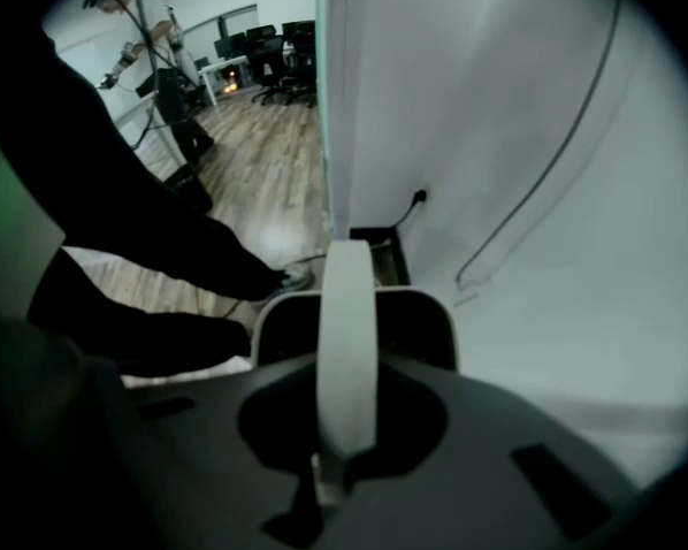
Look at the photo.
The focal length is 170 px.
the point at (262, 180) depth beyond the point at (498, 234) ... 72.9 centimeters.
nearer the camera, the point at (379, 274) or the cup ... Can't see any cup.
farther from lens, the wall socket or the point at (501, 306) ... The wall socket.
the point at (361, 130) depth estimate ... 35.3 centimeters.
